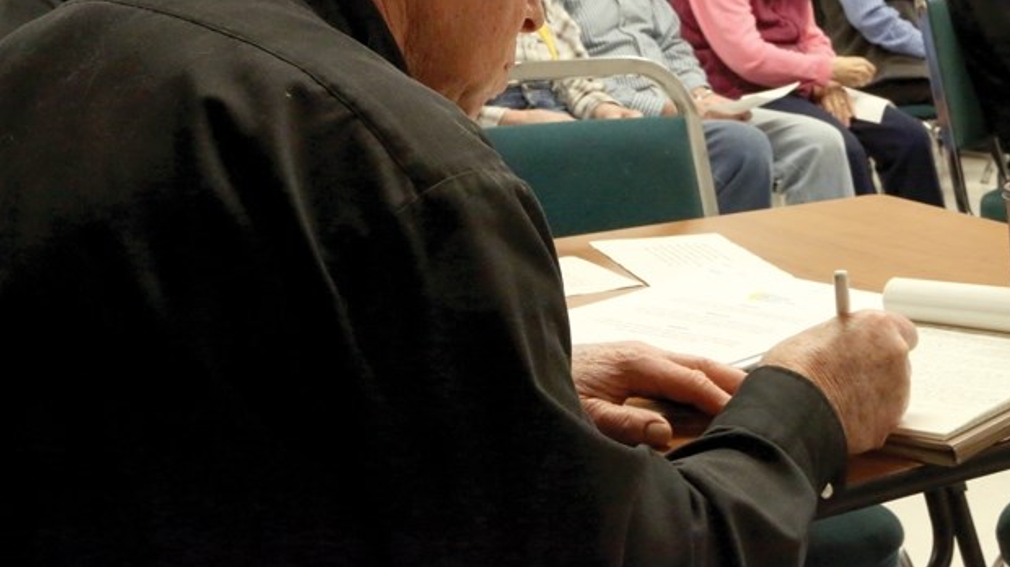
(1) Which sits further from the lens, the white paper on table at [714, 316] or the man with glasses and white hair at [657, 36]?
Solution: The man with glasses and white hair, by depth.
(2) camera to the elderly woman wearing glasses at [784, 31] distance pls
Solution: I'd say 444.3 centimetres.
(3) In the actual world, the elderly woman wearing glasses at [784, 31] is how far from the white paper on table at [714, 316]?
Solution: The distance is about 244.3 centimetres.
